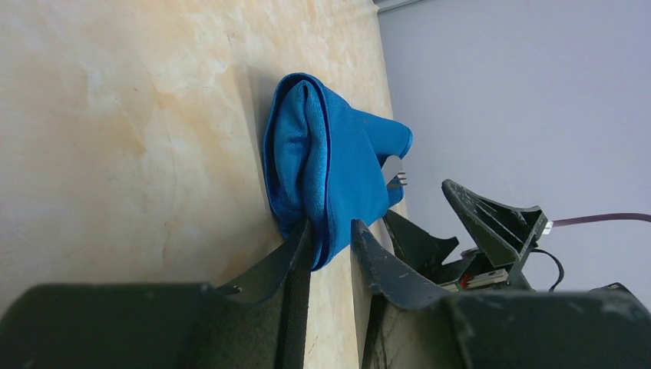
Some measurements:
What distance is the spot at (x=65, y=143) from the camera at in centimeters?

7.1

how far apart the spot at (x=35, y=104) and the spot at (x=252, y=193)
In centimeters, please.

7.6

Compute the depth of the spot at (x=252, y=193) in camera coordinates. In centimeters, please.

13.5

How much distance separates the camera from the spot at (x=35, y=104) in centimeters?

6.7

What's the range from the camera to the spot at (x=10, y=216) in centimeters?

6.1

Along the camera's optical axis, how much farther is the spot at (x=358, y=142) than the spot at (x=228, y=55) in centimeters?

6.3

